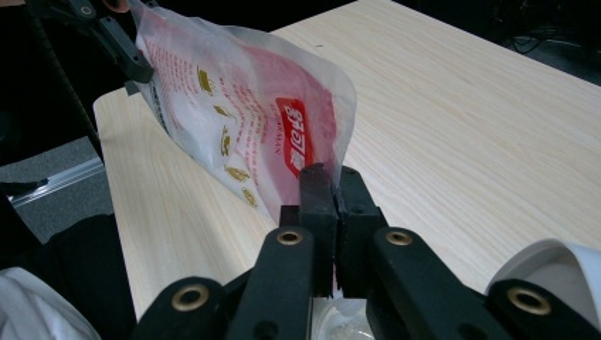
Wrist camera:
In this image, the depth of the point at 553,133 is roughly 35.6 centimetres.
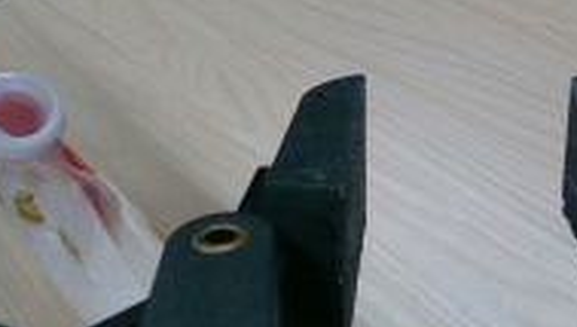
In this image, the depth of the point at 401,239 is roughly 34.9 centimetres.
